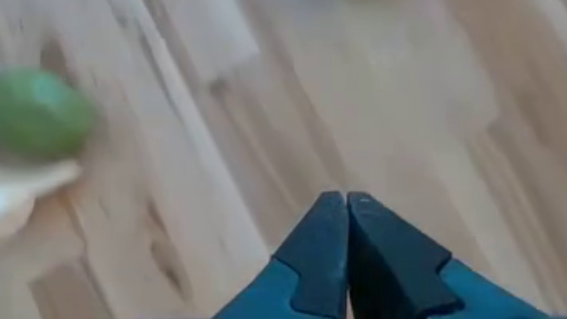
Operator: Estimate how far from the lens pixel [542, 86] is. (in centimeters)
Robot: About 22 cm.
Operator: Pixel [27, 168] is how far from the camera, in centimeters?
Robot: About 27 cm.
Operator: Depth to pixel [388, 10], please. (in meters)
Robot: About 0.24 m.
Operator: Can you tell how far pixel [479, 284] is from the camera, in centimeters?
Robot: About 7 cm.
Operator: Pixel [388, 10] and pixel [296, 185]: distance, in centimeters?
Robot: About 10 cm.
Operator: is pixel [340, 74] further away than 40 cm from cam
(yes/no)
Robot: No.
